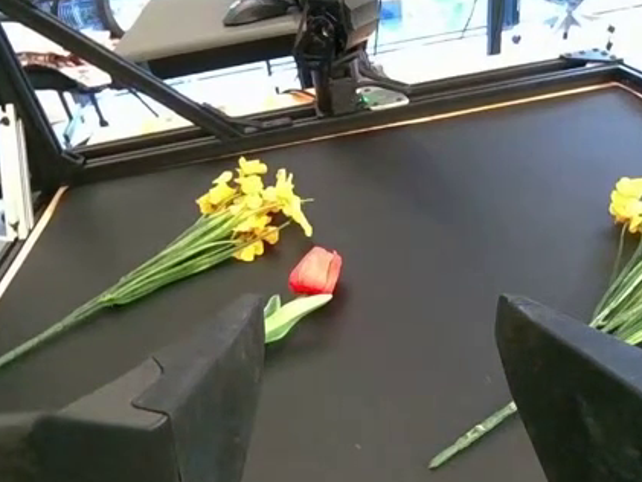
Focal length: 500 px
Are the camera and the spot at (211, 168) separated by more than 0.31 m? Yep.
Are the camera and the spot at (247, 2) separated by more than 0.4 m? Yep.
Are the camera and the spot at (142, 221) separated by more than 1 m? Nope.
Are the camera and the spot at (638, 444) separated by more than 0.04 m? Yep.
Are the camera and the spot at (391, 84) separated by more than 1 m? Nope.
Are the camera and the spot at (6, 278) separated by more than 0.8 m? Nope.
